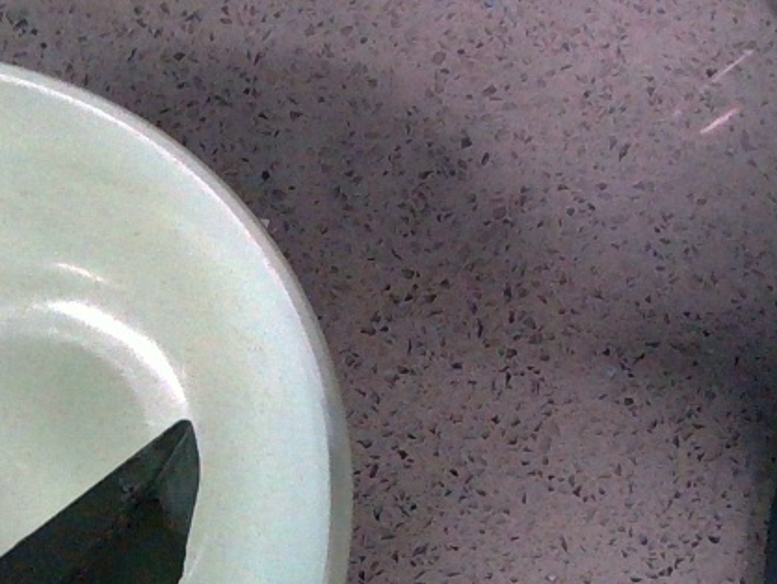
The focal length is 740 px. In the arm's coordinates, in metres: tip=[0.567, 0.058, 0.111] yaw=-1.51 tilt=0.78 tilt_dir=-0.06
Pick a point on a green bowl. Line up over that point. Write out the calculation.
Green bowl: pixel (54, 289)
Going straight down, the gripper lands at: (423, 447)
Gap right in the image ≈ -0.078 m
Gap up in the image ≈ 0.030 m
Image right, in the arm's axes = (cos(yaw), sin(yaw)) = (cos(-1.51), sin(-1.51)) = (0.061, -0.998)
Image up, in the arm's axes = (-sin(yaw), cos(yaw)) = (0.998, 0.061)
Move = gap right × image right + gap up × image up = -0.078 × (0.061, -0.998) + 0.030 × (0.998, 0.061) = (0.025, 0.080) m
Goal = tip + move = (0.567, 0.058) + (0.025, 0.080) = (0.592, 0.138) m
Distance to move = √(0.025² + 0.080²) = 0.084 m
Lined up before the move (within 0.02 m)? 0.084 ≥ 0.02, so no
